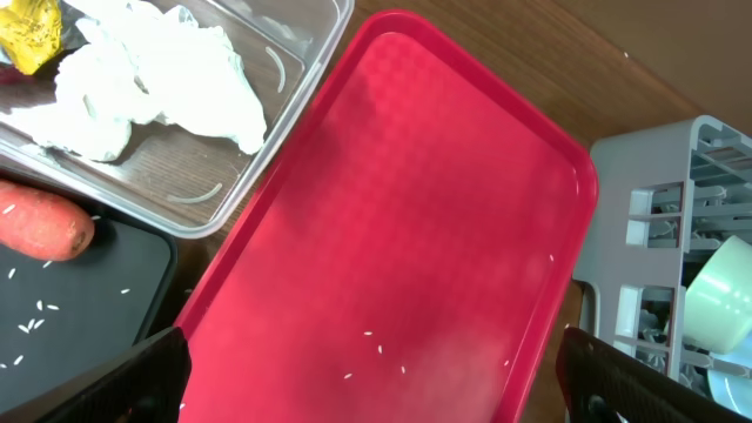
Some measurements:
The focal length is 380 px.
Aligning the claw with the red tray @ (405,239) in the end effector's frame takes 2.6 cm to the right and 9.8 cm down.
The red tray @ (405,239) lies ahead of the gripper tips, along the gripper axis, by 22.3 cm.
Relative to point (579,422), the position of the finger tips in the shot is higher.
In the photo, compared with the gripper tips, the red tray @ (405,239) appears higher.
